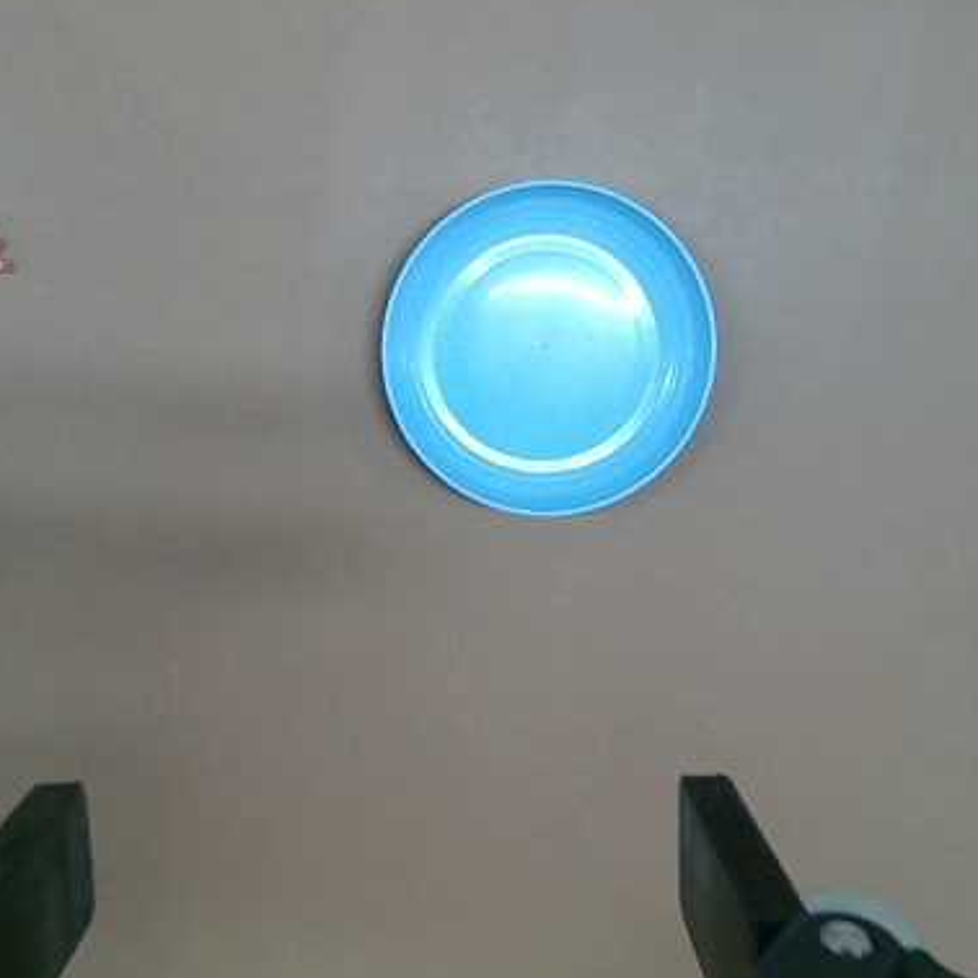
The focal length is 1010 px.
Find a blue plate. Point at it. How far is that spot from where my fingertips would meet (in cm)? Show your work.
Where the fingertips would meet: pixel (387, 793), depth ≈ 16.4 cm
Blue plate: pixel (547, 347), depth ≈ 60.7 cm
Ahead = object depth - fingertip depth = 60.7 - 16.4 = 44.3 cm
Right of the fingertips ≈ 6.7 cm
Down from the fingertips ≈ -10.8 cm
Straight-line distance = √(ahead² + right² + down²) = √(44.3² + 6.7² + (-10.8)²) = 46.1 cm
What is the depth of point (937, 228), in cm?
60.6
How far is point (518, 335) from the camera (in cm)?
60.5
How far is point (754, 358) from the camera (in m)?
0.61
